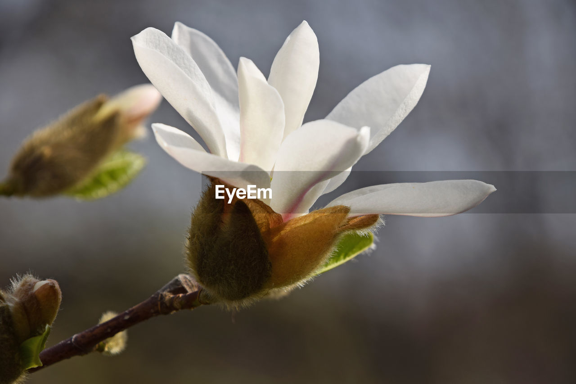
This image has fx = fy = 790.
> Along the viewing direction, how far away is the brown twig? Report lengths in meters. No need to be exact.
0.16
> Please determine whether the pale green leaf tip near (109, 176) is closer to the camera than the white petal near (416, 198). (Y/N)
N
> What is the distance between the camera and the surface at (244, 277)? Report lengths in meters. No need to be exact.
0.14
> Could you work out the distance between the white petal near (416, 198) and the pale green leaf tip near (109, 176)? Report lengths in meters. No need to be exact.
0.09
